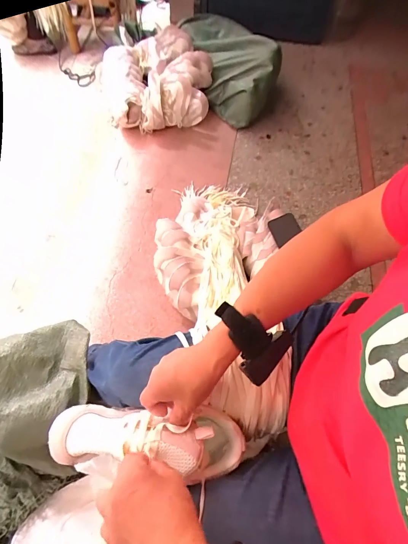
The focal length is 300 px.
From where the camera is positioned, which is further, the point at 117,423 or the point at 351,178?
the point at 351,178

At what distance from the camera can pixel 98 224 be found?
1081 mm

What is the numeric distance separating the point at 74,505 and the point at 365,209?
0.735 meters

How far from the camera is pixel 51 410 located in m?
0.525

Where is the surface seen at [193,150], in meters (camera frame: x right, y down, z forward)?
(-0.043, -0.519, 1.306)

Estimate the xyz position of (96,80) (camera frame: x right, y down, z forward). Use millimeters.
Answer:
(-507, -906, 1444)

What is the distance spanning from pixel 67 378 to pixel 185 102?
45.53 inches

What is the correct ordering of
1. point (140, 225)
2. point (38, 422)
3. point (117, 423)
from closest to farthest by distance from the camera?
point (117, 423), point (38, 422), point (140, 225)

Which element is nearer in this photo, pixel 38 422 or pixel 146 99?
pixel 38 422

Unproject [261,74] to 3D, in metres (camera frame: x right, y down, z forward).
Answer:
(0.236, -0.809, 1.247)

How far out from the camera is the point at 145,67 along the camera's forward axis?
1.382 metres

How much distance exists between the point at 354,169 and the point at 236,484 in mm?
1316

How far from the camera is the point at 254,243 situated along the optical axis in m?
0.890

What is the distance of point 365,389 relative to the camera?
0.764 ft

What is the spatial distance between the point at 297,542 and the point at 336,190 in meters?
1.142

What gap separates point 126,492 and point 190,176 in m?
1.129

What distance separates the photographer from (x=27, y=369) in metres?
0.547

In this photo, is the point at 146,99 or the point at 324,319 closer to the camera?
the point at 324,319

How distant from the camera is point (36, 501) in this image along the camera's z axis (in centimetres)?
56.0

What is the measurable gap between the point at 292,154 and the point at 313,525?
128.0cm

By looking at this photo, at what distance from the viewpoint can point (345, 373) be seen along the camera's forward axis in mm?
281

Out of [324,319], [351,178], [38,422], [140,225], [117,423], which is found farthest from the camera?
[351,178]

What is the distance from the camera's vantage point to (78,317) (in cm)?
89.6
